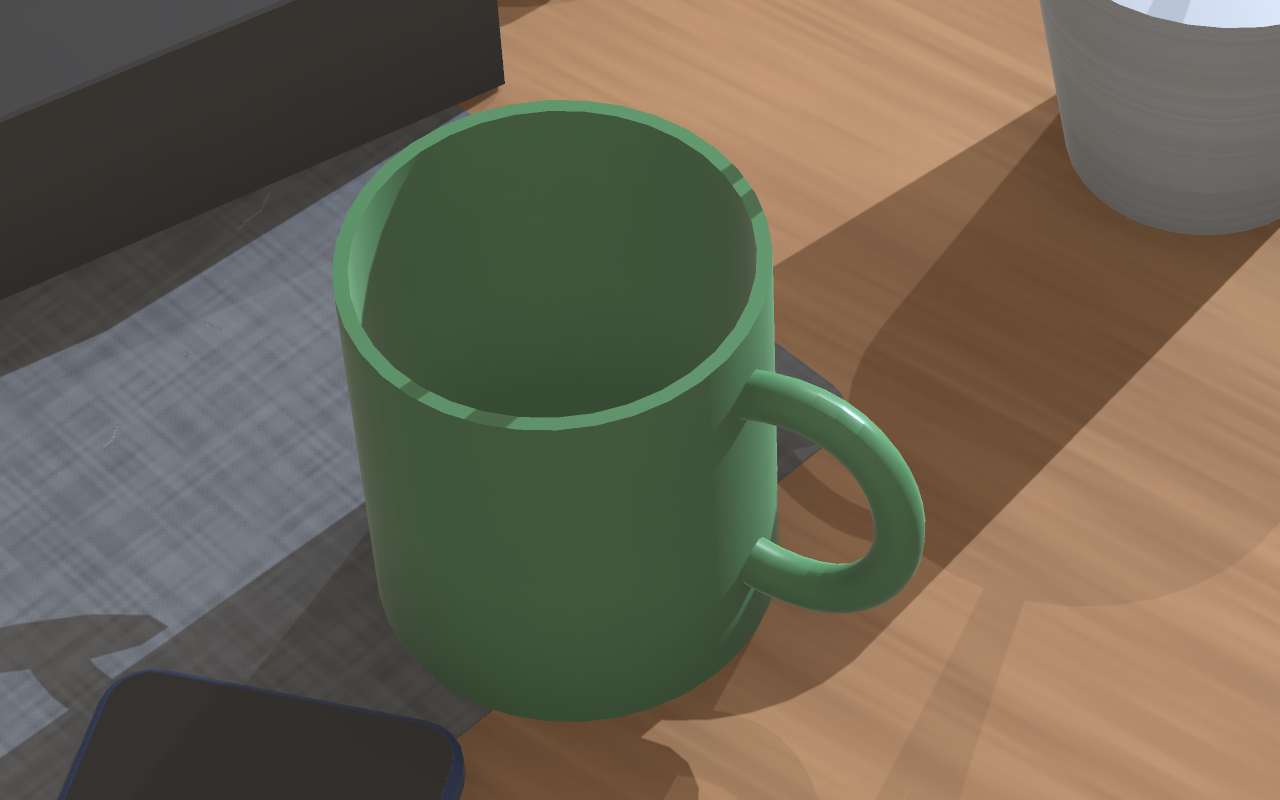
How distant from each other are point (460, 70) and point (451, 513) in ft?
0.58

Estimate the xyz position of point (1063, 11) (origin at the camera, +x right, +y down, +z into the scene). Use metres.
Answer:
(0.089, -0.082, 0.840)

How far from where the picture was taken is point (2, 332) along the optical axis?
2.875 ft

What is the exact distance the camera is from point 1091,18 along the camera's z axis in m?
0.83

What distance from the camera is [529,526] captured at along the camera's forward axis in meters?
0.76

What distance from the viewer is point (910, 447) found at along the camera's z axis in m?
0.85

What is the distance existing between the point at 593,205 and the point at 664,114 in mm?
111

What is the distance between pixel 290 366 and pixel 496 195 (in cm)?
8.9

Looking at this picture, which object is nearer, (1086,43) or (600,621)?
(600,621)

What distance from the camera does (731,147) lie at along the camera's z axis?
2.963 ft

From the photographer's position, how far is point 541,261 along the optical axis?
0.82 meters

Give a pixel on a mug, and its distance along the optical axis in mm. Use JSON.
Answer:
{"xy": [572, 320], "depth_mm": 832}

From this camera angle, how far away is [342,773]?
78.8cm

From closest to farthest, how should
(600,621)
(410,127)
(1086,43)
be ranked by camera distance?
(600,621) < (1086,43) < (410,127)

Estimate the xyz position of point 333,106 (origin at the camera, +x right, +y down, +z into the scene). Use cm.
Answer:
(-6.9, -6.6, 89.3)

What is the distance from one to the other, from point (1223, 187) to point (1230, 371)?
0.134 ft

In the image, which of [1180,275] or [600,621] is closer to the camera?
[600,621]

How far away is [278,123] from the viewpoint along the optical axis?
888 mm
